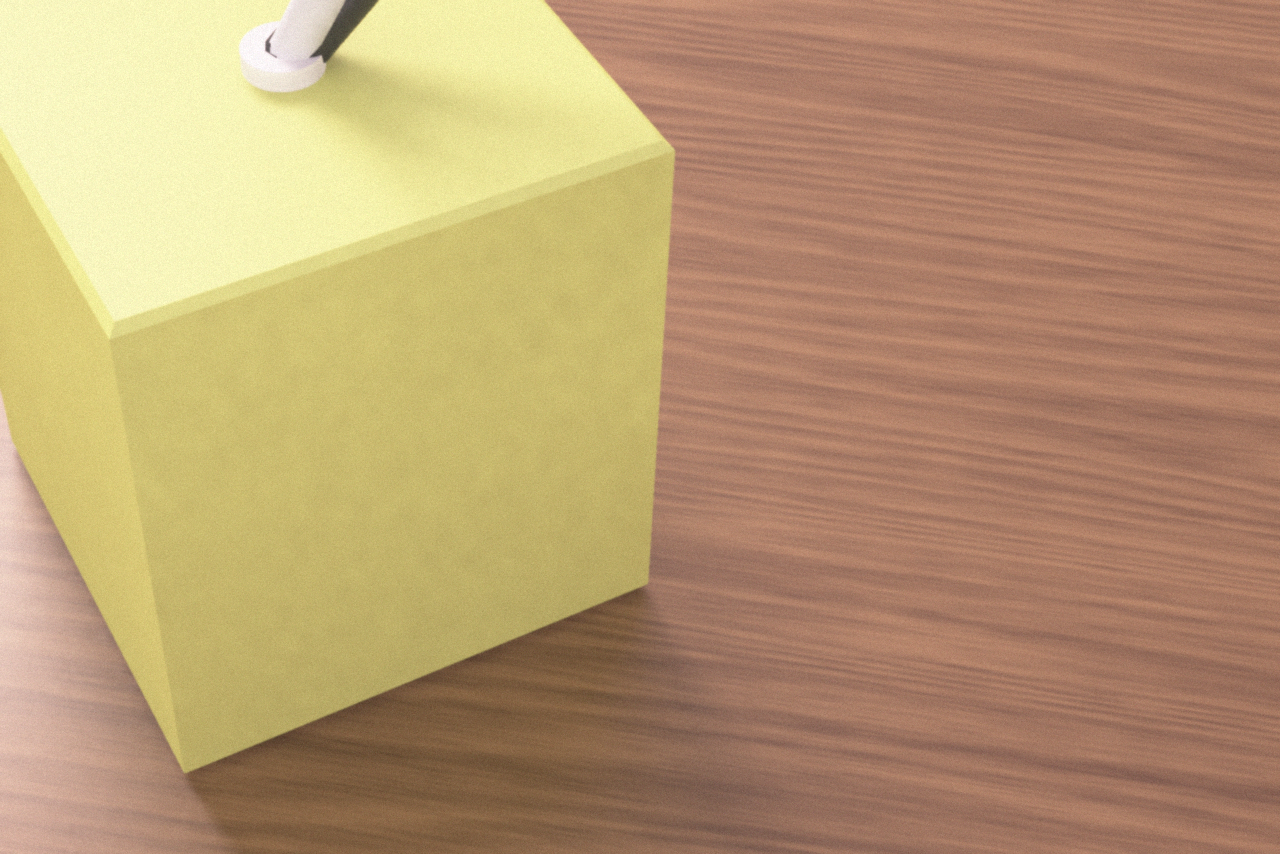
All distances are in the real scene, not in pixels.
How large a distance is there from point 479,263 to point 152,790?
0.151 m

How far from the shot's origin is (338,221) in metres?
0.455

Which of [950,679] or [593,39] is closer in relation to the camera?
[950,679]

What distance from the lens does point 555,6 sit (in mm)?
740

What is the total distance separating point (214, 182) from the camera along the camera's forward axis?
1.515 ft

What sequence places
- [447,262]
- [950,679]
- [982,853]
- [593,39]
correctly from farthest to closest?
[593,39], [950,679], [982,853], [447,262]

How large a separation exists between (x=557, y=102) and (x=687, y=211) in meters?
0.194

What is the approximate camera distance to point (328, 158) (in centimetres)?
46.8

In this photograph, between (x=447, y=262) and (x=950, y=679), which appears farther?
(x=950, y=679)

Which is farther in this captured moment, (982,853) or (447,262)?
(982,853)

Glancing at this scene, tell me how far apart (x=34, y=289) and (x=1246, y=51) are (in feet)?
1.348

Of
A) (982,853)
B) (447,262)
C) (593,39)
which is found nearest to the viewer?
(447,262)

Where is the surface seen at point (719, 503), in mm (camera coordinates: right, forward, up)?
(20, 597, -19)

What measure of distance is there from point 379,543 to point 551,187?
9.4cm

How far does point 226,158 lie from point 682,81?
0.890 ft

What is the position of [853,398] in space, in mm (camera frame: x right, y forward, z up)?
(57, 625, 8)

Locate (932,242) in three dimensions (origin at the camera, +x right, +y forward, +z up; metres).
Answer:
(0.083, 0.669, 0.052)

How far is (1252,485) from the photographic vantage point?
1.995 feet

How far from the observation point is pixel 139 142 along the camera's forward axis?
469mm

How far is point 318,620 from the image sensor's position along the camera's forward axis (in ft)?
1.703

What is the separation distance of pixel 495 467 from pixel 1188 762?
17.6 cm

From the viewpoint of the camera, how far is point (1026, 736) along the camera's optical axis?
0.550 metres

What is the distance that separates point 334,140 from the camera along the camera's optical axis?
47.2 centimetres
